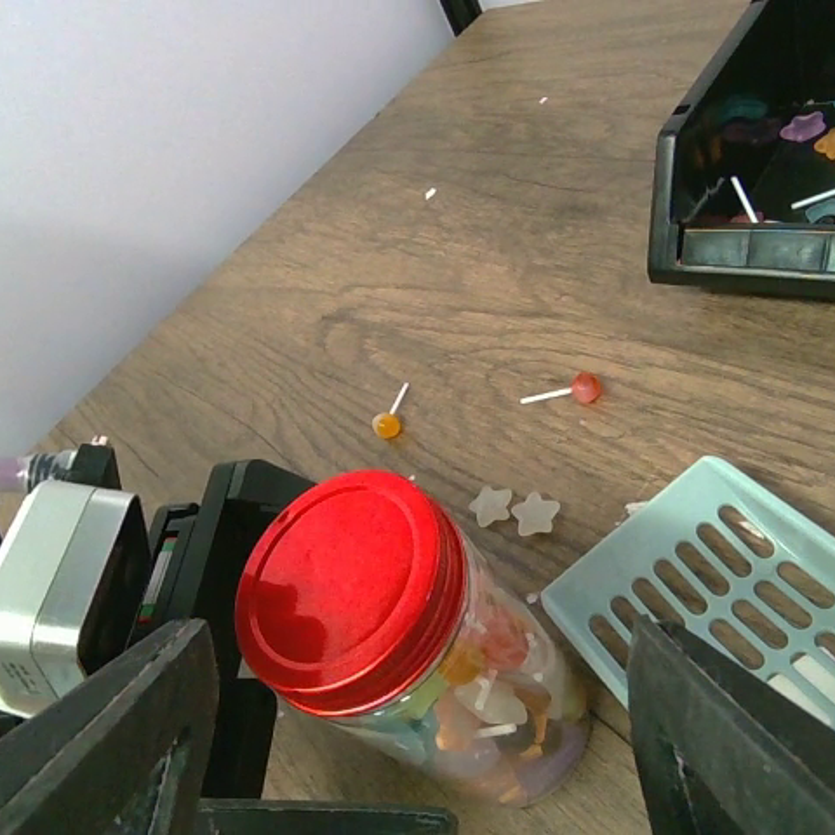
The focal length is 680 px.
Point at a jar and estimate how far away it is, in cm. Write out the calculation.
Position in the image: (374, 618)
Edge pixels: (341, 728), (493, 576)
Size in pixels = √((493 − 341)² + (728 − 576)²) = 215 px
Physical size ≈ 5.5 cm
Depth = focal length × physical size / size in pixels = 680 × 5.5 / 215 = 17.4 cm
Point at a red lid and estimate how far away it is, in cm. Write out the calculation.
Position in the image: (352, 590)
Edge pixels: (264, 681), (438, 508)
Size in pixels = √((438 − 264)² + (681 − 508)²) = 245 px
Physical size ≈ 6.0 cm
Depth = focal length × physical size / size in pixels = 680 × 6.0 / 245 = 16.7 cm
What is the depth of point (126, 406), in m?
0.565
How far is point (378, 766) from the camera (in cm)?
27.1
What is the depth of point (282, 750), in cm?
29.5
